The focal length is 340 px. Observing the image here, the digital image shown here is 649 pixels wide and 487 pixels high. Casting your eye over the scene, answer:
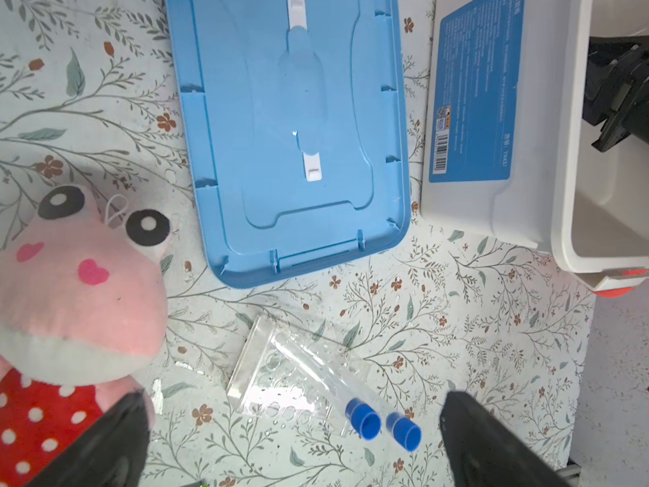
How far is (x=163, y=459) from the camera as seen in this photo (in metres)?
0.304

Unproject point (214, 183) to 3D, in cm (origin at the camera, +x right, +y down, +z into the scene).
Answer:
(-10.1, -5.1, 29.4)

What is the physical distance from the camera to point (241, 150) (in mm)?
301

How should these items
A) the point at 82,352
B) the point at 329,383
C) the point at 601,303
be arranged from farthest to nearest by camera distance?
1. the point at 601,303
2. the point at 329,383
3. the point at 82,352

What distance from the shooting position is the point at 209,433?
12.79 inches

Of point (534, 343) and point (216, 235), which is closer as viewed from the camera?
point (216, 235)

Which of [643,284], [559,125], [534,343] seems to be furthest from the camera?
[643,284]

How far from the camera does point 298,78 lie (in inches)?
12.65

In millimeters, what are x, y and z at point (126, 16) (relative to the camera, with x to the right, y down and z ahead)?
(-158, -169, 244)

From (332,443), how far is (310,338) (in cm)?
12.7

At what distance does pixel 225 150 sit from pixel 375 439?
0.375 meters

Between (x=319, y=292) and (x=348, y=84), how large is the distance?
0.211 metres

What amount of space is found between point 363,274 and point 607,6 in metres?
0.430

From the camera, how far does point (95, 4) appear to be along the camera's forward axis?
23.3 cm

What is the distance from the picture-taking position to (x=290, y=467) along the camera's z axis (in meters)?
0.380

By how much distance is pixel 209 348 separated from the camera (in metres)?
0.314

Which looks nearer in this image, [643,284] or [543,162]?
[543,162]

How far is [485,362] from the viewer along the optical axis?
54.9 cm

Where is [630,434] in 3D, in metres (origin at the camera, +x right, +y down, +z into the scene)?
(0.583, 0.338, 0.717)

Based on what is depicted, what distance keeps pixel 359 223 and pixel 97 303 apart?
0.859ft

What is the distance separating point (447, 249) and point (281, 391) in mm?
278

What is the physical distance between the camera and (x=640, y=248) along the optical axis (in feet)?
1.273

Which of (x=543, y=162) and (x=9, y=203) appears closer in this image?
(x=9, y=203)
